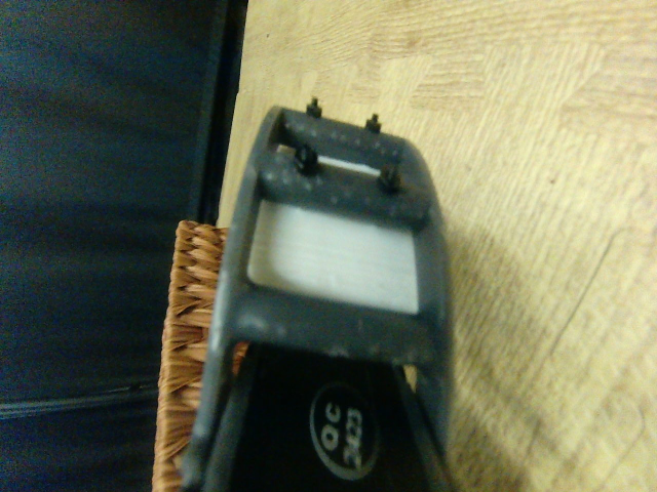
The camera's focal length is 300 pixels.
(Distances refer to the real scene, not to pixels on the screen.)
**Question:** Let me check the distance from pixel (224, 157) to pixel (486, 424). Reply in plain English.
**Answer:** ~49.8 centimeters

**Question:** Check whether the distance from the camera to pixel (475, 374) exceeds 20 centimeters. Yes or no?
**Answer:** No

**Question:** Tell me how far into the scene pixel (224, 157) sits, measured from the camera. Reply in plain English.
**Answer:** 52.6 centimeters or so.

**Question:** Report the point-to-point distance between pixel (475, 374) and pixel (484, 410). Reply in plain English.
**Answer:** They're about 0.9 centimeters apart.

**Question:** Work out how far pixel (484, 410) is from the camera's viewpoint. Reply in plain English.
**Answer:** Looks like 8.4 centimeters.

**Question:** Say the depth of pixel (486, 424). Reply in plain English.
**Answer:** Around 8.3 centimeters.

